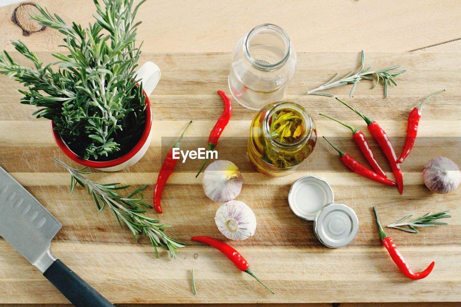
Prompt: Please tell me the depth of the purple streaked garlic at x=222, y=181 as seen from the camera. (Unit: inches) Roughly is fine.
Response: approximately 21 in

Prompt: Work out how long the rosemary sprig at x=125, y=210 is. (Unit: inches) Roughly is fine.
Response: approximately 6 in

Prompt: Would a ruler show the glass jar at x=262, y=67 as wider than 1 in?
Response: yes

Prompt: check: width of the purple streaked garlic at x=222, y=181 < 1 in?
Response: no

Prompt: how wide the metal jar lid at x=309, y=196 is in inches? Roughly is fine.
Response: approximately 2 in

